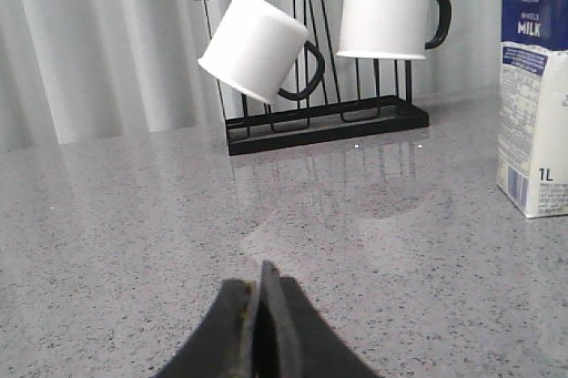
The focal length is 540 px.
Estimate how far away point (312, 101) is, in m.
0.734
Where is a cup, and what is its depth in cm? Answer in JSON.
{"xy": [254, 47], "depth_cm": 53.9}
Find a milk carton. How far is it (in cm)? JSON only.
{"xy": [556, 52], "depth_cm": 32.7}
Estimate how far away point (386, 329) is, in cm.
27.1
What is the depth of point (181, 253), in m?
0.389
